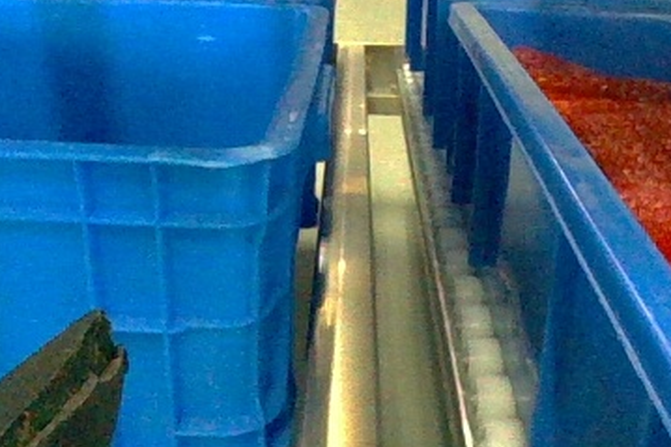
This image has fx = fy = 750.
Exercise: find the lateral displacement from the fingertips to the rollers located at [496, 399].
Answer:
Right: 62 mm.
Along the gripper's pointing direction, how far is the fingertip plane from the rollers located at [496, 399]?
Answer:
218 mm.
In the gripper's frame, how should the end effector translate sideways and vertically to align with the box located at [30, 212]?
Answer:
Left: 137 mm, down: 85 mm.
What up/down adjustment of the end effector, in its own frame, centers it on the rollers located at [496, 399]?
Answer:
Down: 246 mm.
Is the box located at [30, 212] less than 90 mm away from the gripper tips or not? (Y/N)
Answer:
N.
